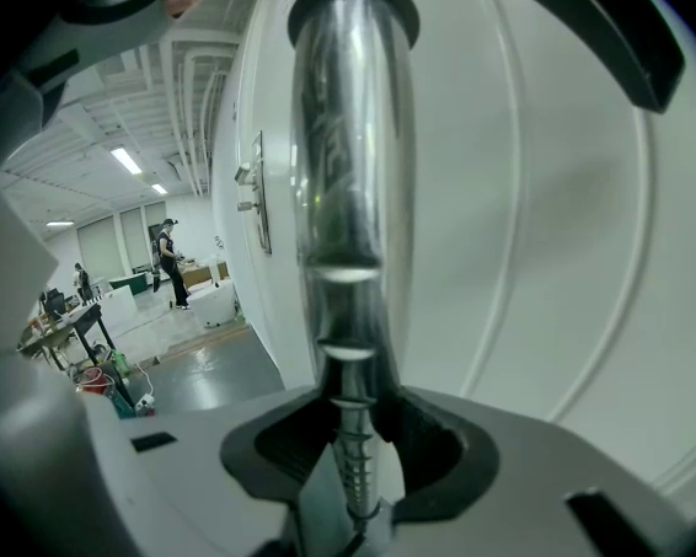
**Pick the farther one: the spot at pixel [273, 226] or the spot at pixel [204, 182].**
The spot at pixel [204, 182]

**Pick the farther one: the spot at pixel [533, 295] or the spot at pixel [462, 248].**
The spot at pixel [462, 248]

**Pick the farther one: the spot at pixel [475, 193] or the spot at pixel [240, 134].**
The spot at pixel [240, 134]

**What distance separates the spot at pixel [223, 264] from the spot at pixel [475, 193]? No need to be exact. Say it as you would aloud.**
Three hundred fifty-six centimetres

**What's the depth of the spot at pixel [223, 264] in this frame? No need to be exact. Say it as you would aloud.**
Two hundred eighty-eight centimetres

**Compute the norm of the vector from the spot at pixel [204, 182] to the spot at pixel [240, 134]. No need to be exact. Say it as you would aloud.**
Four hundred eighty-four centimetres

